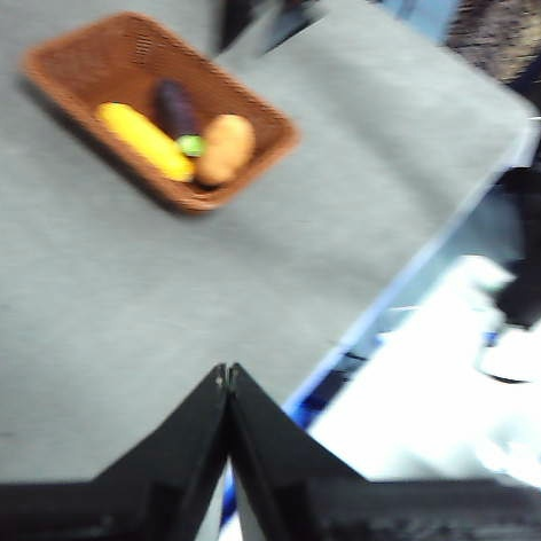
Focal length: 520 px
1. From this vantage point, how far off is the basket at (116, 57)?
about 65.9 centimetres
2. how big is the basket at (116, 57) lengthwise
about 27.8 centimetres
